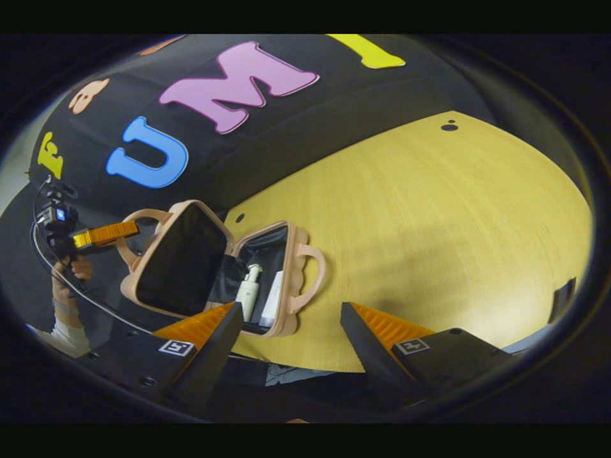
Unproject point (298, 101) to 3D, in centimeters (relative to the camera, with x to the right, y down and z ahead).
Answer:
(-0.5, -42.2, 42.6)

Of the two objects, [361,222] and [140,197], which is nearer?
[361,222]

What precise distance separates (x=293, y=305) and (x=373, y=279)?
5.94 inches

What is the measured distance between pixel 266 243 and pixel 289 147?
0.370 meters

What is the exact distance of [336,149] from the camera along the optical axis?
60.7cm

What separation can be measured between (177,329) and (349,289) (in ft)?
0.949

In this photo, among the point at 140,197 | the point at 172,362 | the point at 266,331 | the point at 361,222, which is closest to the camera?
the point at 172,362

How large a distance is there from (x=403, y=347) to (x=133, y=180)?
32.73 inches

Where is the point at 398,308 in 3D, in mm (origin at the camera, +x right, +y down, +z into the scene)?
(148, 134, 245)

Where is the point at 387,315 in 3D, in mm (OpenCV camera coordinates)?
(60, 67, 113)

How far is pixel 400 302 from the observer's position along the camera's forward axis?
249 mm

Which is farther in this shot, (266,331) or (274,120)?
(274,120)

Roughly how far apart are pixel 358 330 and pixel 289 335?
286mm

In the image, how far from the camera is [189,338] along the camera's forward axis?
2.90 inches

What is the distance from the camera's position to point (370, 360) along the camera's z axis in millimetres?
75

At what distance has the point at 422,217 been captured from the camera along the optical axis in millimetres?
305

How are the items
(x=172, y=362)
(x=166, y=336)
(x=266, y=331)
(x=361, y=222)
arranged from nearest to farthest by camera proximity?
1. (x=172, y=362)
2. (x=166, y=336)
3. (x=266, y=331)
4. (x=361, y=222)

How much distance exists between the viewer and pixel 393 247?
31.4 cm

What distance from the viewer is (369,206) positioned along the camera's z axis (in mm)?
401

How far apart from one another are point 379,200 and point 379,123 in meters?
0.355

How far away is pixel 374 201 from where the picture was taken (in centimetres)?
39.7

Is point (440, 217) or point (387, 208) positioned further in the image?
point (387, 208)

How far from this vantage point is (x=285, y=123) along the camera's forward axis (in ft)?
1.626
